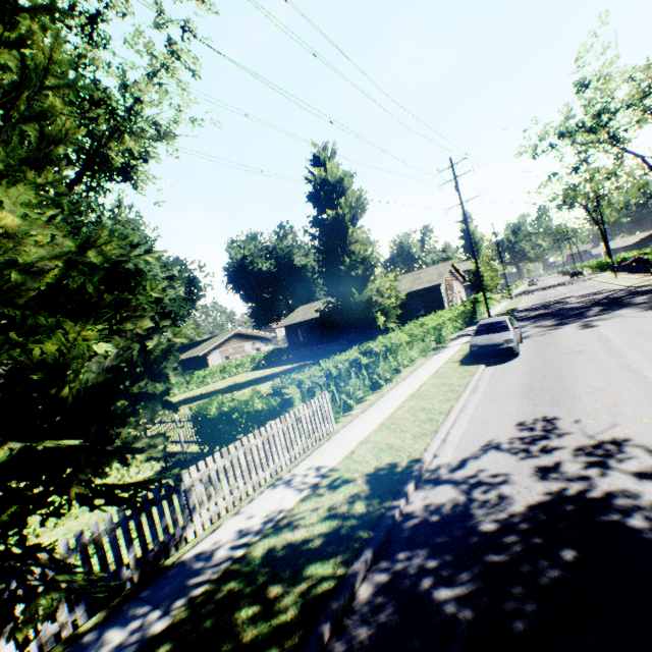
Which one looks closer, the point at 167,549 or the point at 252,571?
the point at 252,571

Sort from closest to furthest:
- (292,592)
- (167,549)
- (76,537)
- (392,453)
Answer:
(292,592)
(76,537)
(167,549)
(392,453)

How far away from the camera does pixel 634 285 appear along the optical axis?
93.9ft

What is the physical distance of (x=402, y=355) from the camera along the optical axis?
16.8 m

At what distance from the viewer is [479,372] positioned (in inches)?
504

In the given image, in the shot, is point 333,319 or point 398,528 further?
point 333,319

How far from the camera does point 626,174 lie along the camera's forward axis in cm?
3638

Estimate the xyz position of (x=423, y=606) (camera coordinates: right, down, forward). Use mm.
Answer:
(1110, 3202, 3719)

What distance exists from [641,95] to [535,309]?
2043 cm

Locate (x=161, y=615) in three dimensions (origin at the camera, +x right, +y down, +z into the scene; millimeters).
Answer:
(-2228, 3924, 4414)

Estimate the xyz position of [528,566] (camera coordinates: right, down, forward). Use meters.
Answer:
(2.41, 2.87, 3.88)

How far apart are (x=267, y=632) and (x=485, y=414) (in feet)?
23.5

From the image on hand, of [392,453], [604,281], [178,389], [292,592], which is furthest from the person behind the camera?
[604,281]

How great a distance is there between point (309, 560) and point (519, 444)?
4.79 m

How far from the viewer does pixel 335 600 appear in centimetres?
396

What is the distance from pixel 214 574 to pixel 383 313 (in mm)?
25713

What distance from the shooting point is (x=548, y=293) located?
45.1 meters

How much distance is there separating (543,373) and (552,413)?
3.73 meters

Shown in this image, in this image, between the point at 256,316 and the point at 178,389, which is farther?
the point at 256,316

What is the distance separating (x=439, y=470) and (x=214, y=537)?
4.48 metres

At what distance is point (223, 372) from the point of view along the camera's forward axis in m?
38.5

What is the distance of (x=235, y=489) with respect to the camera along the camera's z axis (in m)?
7.11

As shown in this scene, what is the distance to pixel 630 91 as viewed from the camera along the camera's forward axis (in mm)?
29812
